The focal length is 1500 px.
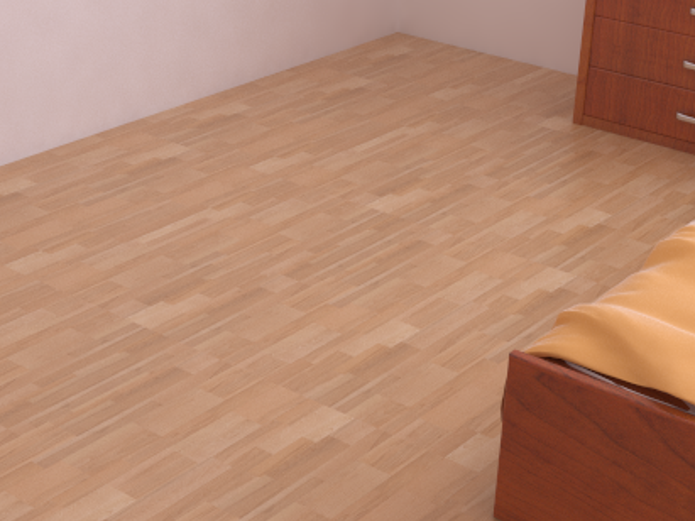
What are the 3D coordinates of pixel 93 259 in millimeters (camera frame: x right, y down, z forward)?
(-553, -2, 3248)

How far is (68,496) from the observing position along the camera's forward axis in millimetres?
2425

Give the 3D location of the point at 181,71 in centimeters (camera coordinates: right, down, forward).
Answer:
(-47, -53, 418)

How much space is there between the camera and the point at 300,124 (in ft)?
13.5

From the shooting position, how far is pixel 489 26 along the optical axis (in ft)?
15.7

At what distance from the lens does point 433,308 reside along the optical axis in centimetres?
312

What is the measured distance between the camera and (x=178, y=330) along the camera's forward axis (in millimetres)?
2968

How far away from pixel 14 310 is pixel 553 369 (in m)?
1.22

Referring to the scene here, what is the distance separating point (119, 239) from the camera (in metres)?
3.35

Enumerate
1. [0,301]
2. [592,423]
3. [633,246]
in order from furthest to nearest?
[633,246] → [0,301] → [592,423]

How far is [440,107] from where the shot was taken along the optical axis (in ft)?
14.1

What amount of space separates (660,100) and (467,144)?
53 cm

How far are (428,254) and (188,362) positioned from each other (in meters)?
0.73

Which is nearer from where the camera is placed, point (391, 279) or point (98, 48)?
point (391, 279)

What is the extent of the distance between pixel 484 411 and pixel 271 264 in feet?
2.36

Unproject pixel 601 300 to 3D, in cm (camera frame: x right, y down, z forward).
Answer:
(41, 6, 249)

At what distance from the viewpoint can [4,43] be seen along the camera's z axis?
3.61m

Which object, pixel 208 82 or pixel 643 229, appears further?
pixel 208 82

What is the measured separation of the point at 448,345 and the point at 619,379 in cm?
71

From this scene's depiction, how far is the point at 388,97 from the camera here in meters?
4.37

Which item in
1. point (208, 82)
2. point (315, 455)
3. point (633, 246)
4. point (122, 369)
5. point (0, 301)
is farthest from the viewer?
point (208, 82)

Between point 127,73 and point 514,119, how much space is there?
1097 mm

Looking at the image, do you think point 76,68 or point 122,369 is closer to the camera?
point 122,369
